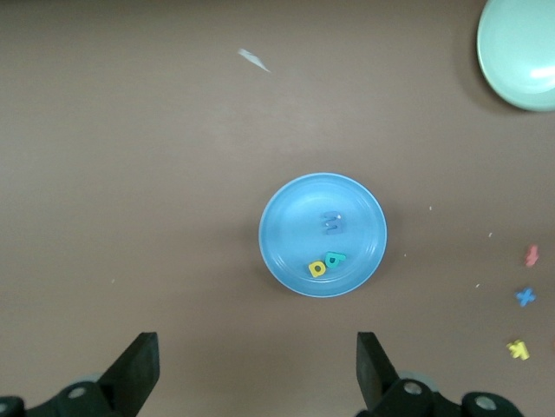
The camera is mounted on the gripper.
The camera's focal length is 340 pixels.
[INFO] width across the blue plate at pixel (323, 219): 19.8 cm
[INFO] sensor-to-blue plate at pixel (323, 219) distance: 53.5 cm
